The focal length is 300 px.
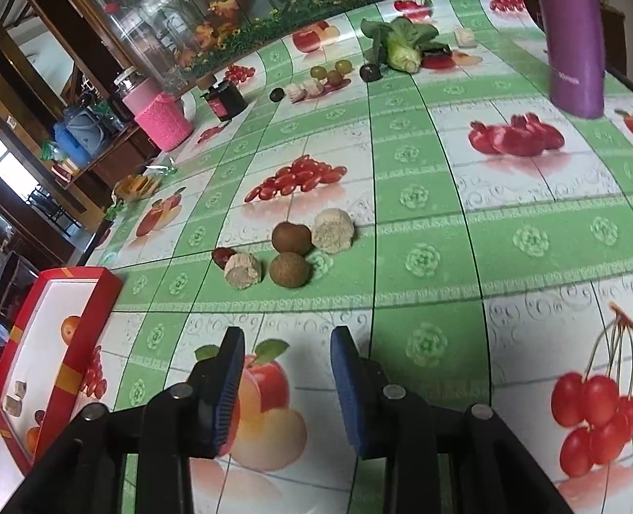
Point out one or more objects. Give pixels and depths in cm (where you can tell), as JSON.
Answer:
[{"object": "date", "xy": [223, 255]}, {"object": "purple bottle", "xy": [573, 28]}, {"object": "green vegetable", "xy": [398, 45], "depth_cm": 29.7}]

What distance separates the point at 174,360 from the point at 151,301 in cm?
7.9

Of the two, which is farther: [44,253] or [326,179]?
[44,253]

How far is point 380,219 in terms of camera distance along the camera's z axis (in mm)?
189

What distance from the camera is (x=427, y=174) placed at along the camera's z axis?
0.649ft

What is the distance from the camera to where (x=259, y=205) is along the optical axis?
0.823 ft

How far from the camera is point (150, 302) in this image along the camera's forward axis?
0.234 meters

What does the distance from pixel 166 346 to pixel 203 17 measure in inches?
54.03

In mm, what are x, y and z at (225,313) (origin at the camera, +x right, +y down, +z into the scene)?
(-60, 38, 191)

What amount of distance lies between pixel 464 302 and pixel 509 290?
26mm

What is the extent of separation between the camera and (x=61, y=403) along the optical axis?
17.9 centimetres

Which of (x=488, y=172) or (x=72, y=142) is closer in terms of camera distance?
(x=488, y=172)

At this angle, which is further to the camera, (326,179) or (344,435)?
(326,179)

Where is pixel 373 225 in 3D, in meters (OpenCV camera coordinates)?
(0.037, -0.020, 0.190)

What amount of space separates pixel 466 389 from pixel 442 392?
11mm

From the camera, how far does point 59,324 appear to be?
0.904 feet

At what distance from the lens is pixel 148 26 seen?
0.928m

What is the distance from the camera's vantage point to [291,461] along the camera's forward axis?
118mm
